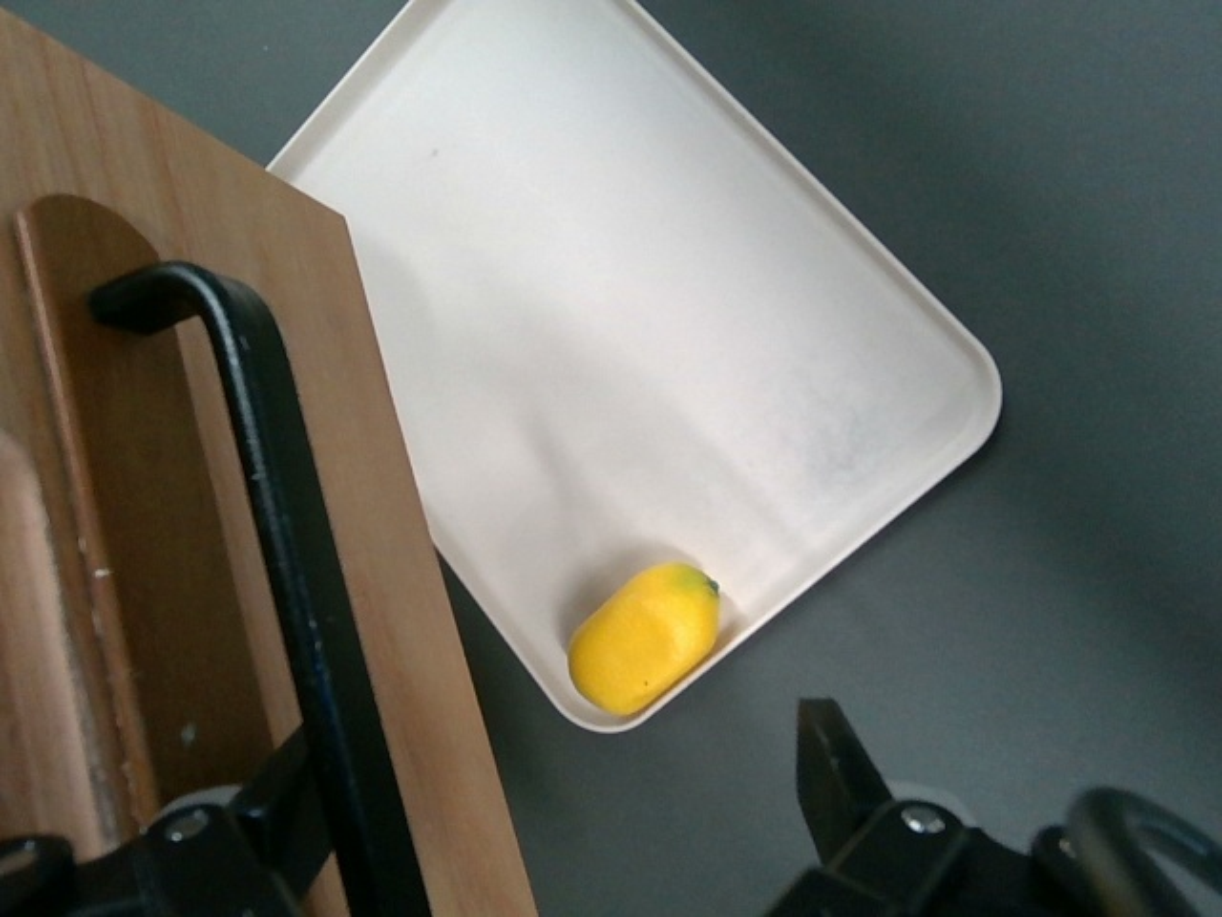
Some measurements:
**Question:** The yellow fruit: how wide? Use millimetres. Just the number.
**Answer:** 47

